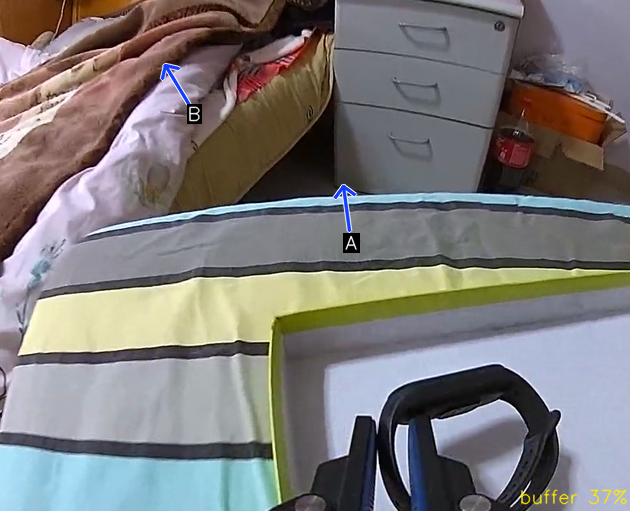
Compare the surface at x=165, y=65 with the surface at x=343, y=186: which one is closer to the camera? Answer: the surface at x=165, y=65
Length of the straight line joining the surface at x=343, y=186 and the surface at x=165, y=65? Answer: ~63.4 cm
